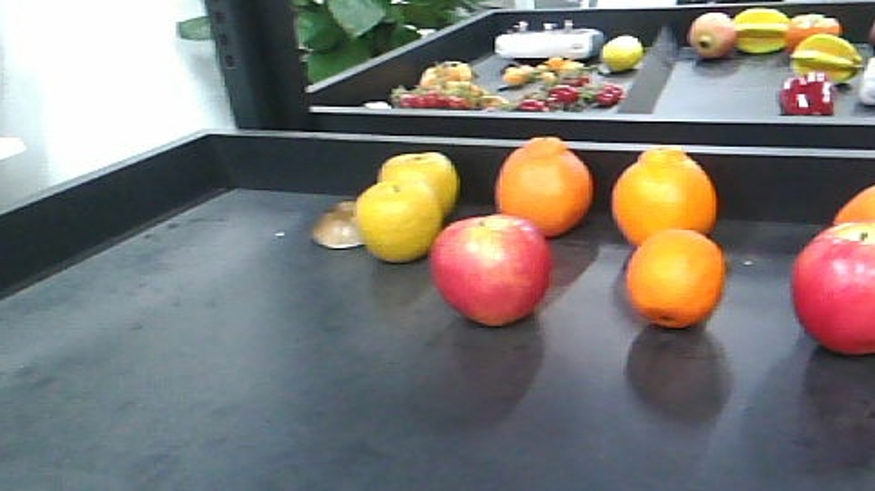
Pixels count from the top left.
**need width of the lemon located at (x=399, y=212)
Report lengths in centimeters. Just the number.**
8.2

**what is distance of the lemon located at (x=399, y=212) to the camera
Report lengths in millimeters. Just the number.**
855

